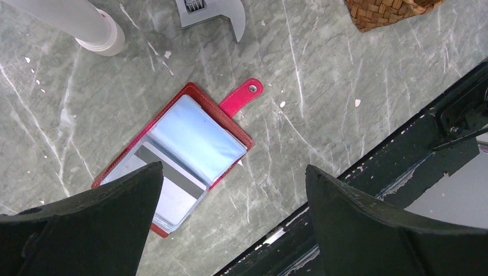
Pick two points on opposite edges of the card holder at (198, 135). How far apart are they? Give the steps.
Real size ≈ 10.6 cm
Edges: (155, 116), (223, 178)
Apparent size = √((223 − 155)² + (178 − 116)²) = 92 px
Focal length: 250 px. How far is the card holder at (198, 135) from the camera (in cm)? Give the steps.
Depth = focal length × real size ÷ apparent size = 250 × 10.6 ÷ 92 = 28.8 cm
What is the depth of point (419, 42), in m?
0.33
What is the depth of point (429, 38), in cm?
33.4
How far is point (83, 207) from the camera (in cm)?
8.0
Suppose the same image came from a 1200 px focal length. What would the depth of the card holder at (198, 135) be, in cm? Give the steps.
Depth = focal length × real size ÷ apparent size = 1200 × 10.6 ÷ 92 = 138.3 cm
